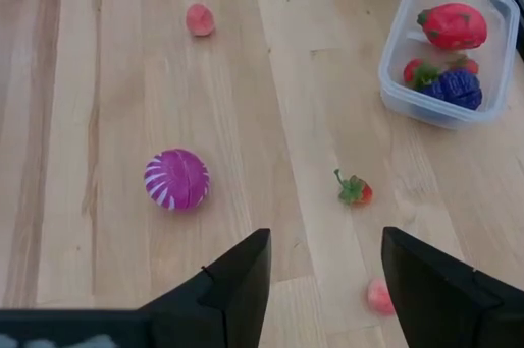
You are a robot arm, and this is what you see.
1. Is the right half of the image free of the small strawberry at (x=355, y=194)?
no
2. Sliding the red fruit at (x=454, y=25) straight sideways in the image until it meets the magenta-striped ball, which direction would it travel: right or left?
left
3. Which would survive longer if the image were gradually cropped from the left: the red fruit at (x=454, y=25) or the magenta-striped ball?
the red fruit
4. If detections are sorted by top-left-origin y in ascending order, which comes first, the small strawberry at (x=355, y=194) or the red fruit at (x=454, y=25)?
the red fruit
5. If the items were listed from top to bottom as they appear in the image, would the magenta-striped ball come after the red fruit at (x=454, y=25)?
yes
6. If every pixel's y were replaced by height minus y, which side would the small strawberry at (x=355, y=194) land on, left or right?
right
